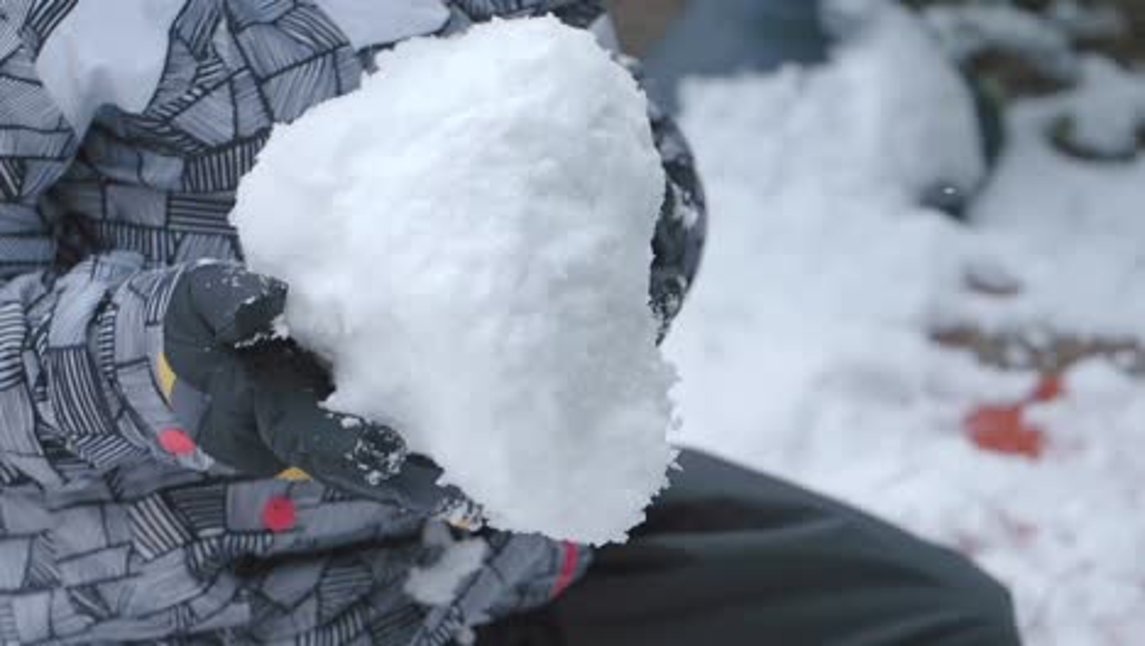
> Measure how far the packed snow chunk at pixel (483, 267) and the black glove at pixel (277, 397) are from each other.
~5.7 inches
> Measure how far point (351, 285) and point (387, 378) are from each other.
~1.9 inches
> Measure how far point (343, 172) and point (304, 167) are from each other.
~0.9 inches
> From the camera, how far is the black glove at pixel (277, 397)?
~43.1 inches
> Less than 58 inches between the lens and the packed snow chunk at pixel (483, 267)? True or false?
True
